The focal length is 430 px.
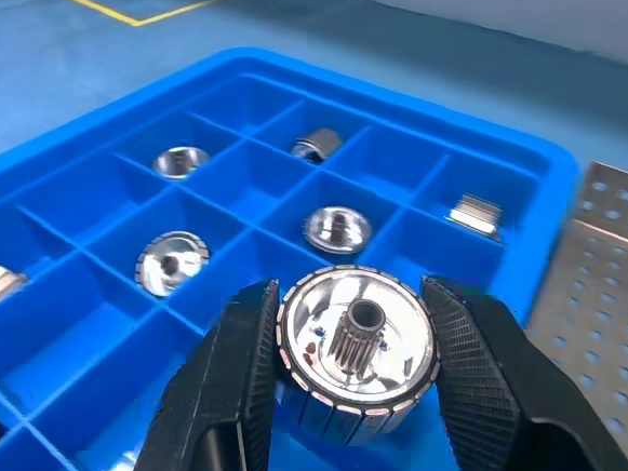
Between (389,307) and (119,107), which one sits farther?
(119,107)

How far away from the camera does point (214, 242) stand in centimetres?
22.3

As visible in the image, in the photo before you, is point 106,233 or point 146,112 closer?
point 106,233

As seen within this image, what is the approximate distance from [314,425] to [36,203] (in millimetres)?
185

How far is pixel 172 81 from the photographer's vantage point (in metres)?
0.257

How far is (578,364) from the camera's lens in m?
0.201

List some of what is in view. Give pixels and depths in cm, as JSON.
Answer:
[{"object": "bright blue gridded plastic tray", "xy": [64, 216], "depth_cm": 21.7}, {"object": "shiny ribbed metal roller", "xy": [358, 351], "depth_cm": 8.2}]

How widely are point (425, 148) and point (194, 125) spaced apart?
143mm

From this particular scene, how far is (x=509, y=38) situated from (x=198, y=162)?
411mm

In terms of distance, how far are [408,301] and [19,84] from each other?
1.481 ft

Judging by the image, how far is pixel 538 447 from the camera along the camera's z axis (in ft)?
0.194

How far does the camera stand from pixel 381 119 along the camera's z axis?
0.262 metres

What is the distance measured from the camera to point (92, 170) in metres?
0.222

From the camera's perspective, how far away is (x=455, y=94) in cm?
39.7

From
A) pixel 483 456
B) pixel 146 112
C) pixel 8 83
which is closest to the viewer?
pixel 483 456

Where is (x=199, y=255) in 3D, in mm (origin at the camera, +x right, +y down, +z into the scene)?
(-54, 9, 200)

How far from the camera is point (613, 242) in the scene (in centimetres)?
26.0

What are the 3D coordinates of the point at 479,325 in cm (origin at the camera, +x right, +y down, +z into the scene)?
(2.8, 1.6, 7.5)
